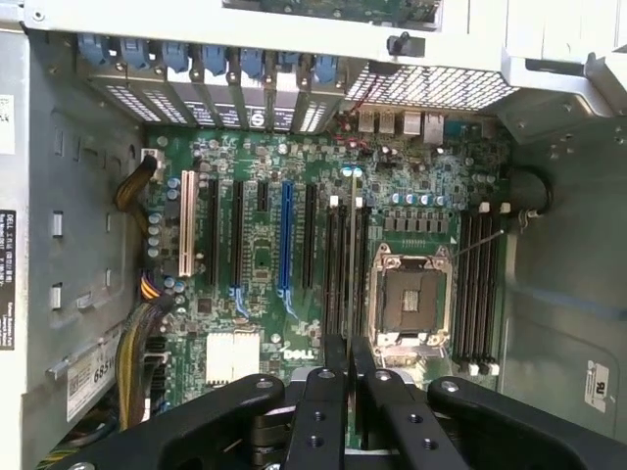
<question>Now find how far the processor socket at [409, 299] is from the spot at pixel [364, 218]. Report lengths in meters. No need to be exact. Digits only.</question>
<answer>0.09</answer>
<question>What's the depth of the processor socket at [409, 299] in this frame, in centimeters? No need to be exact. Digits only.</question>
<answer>35</answer>
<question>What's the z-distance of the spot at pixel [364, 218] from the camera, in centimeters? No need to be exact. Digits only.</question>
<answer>34</answer>
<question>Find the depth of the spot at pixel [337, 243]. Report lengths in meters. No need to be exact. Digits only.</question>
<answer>0.34</answer>
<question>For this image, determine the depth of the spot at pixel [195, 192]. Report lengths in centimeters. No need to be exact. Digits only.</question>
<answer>32</answer>
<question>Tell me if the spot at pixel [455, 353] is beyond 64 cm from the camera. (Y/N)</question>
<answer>N</answer>
